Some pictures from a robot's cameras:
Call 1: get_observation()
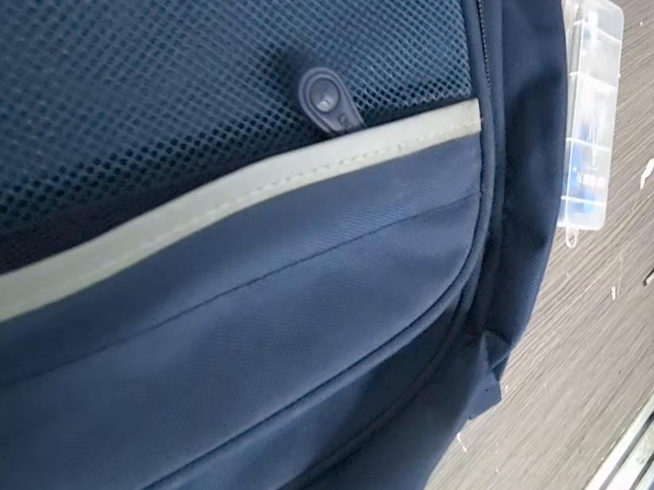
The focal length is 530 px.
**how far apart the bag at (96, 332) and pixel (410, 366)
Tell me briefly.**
About 93 millimetres.

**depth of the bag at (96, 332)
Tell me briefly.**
Close to 132 millimetres.

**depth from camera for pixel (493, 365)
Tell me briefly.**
Estimated at 197 millimetres.

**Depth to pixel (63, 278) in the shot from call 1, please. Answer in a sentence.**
That's 126 millimetres.

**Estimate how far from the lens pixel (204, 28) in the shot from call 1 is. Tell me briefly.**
Maybe 135 millimetres.

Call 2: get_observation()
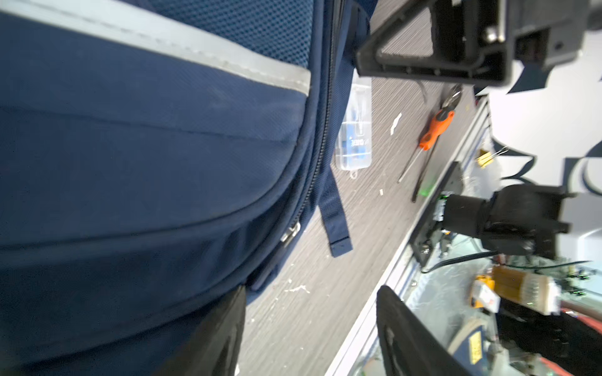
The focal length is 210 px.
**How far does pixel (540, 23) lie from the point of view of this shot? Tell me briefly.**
101 millimetres.

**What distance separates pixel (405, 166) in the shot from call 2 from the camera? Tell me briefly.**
Looks like 317 millimetres.

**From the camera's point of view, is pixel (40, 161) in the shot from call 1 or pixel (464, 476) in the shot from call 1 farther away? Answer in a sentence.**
I'd go with pixel (464, 476) in the shot from call 1.

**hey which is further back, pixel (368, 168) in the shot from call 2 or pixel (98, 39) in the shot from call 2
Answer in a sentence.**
It's pixel (368, 168) in the shot from call 2.

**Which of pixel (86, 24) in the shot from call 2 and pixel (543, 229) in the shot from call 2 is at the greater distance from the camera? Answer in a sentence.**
Pixel (543, 229) in the shot from call 2 is the more distant one.

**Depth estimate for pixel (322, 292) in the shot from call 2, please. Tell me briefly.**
Roughly 235 millimetres from the viewpoint.

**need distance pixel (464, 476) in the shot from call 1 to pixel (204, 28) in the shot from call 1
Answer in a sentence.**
It's about 237 millimetres.

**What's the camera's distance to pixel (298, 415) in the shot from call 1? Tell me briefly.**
157 millimetres, roughly.

